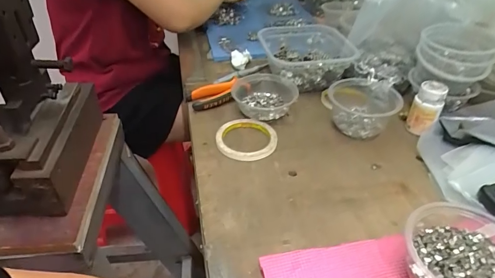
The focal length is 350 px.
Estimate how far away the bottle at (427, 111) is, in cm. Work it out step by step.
Endpoints: (437, 81), (415, 135)
Actual size: about 9.6 cm
Size in the image = sqrt((437 - 415)^2 + (135 - 81)^2) = 58 px
Distance from the camera = focal length * actual size / size in the image = 350 * 9.6 / 58 = 57.9 cm
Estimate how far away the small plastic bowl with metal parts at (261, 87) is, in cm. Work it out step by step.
Endpoints: (231, 94), (299, 94)
Actual size: about 12.3 cm
Size in the image = 299 - 231 = 68 px
Distance from the camera = focal length * actual size / size in the image = 350 * 12.3 / 68 = 63.3 cm
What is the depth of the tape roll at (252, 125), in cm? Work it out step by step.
Endpoints: (215, 138), (277, 138)
Actual size: about 10.2 cm
Size in the image = 277 - 215 = 62 px
Distance from the camera = focal length * actual size / size in the image = 350 * 10.2 / 62 = 57.6 cm
